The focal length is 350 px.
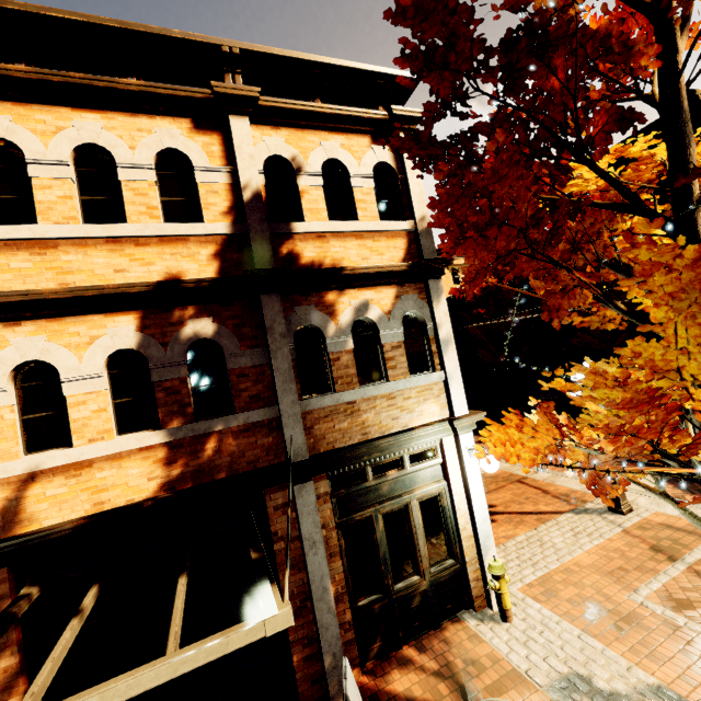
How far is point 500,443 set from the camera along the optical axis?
10.8 ft

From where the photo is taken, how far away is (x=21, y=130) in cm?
445

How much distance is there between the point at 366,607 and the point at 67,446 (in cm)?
494

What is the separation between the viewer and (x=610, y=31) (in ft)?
10.1

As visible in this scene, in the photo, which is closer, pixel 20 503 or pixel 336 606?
pixel 20 503

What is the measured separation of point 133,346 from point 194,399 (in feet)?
3.52

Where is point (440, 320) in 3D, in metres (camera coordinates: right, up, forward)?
(1.63, 0.54, 6.34)

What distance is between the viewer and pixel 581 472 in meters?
3.34

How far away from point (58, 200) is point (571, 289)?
245 inches

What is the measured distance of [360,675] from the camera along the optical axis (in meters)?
5.26

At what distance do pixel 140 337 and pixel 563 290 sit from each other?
5254 millimetres

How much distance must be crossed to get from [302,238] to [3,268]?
3813mm

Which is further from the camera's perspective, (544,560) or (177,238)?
(544,560)

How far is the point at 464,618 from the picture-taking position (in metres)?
6.04

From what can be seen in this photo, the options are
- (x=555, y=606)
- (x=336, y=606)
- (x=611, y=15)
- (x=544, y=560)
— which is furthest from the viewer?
(x=544, y=560)

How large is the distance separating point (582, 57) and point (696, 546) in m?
8.80

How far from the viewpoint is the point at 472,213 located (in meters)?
3.14

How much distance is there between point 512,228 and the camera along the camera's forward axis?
2943 millimetres

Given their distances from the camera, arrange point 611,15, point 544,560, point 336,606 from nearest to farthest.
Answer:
point 611,15 → point 336,606 → point 544,560

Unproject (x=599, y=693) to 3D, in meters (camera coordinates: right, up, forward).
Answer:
(3.13, -4.32, 4.41)

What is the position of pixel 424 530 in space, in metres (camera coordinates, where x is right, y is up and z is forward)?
(1.31, -3.20, 6.23)

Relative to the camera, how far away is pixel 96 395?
4523 millimetres

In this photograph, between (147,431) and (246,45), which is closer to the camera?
(147,431)
